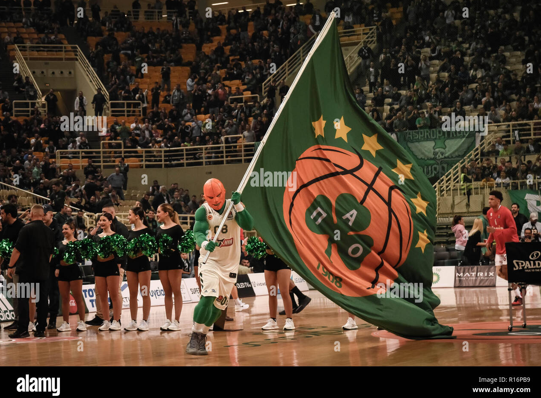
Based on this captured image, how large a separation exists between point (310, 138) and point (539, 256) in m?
3.30

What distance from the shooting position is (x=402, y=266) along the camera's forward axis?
30.2ft

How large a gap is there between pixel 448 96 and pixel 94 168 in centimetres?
1286

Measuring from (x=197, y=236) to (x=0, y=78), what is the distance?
26.3 meters

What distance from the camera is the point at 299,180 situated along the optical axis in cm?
927

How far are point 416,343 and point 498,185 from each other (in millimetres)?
14401

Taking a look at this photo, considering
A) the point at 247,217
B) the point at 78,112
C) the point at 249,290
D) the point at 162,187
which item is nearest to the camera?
the point at 247,217

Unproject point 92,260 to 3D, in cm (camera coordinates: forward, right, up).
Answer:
(1140, -281, -97)

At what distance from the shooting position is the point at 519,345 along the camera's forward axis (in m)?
8.18

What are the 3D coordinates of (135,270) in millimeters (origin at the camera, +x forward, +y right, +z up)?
(11179, -2083, -1109)

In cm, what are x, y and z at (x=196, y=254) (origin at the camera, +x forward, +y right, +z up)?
(1339, -137, -104)

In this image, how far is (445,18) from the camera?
91.4 feet

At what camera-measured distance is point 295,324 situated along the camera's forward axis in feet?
38.7

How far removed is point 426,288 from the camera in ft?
29.9

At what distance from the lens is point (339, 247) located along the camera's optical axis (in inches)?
358

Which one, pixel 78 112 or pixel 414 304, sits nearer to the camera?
pixel 414 304

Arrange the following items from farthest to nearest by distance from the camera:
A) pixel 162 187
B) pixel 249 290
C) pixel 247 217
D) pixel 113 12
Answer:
pixel 113 12, pixel 162 187, pixel 249 290, pixel 247 217

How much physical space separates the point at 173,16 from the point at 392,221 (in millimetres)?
27884

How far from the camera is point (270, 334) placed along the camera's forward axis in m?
10.3

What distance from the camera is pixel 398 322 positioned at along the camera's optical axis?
8445 mm

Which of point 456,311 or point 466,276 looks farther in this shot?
point 466,276

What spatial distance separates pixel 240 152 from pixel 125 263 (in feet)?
49.8

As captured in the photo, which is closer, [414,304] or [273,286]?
[414,304]
